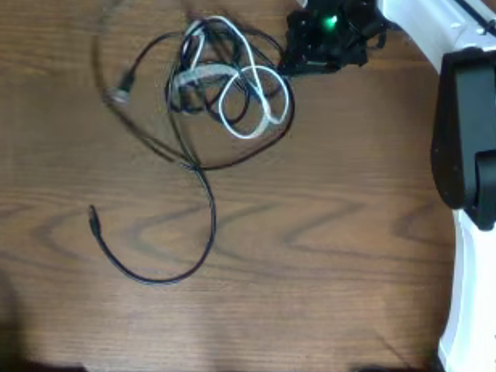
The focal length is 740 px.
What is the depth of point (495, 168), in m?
0.553
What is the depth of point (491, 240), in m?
0.585
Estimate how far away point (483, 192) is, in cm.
55.8
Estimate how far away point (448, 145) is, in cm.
57.3
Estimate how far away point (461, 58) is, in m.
0.549
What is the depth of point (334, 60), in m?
0.875
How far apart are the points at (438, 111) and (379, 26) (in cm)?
24.5
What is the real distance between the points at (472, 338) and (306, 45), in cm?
36.9
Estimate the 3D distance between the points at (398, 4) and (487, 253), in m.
0.240
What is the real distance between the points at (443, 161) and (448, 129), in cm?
3.2
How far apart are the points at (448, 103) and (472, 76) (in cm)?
3.0
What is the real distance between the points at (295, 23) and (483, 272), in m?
0.372
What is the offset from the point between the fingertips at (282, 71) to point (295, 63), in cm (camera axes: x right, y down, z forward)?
-0.1, -0.3, -9.6
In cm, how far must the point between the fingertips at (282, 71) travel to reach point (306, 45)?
10.8
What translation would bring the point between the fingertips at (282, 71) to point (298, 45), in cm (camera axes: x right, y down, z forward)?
0.0, -2.3, -10.8
